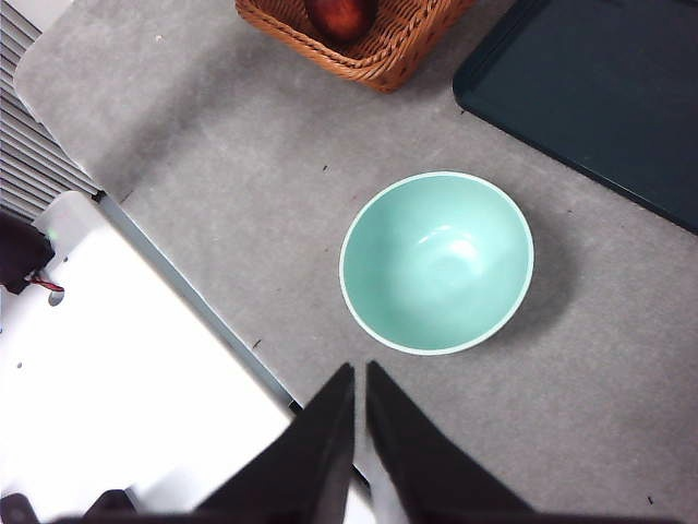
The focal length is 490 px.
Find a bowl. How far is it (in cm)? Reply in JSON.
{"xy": [437, 255], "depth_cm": 35.9}
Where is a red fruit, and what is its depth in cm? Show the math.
Location: (343, 21)
Opposite edges: (311, 21), (373, 21)
Apparent size = 373 - 311 = 62 px
Physical size ≈ 5.4 cm
Distance = focal length * physical size / apparent size = 490 * 5.4 / 62 = 42.7 cm
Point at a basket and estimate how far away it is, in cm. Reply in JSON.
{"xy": [384, 59], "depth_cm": 36.3}
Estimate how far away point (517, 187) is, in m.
0.360
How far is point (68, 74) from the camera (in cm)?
59.6
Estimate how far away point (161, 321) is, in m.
0.423
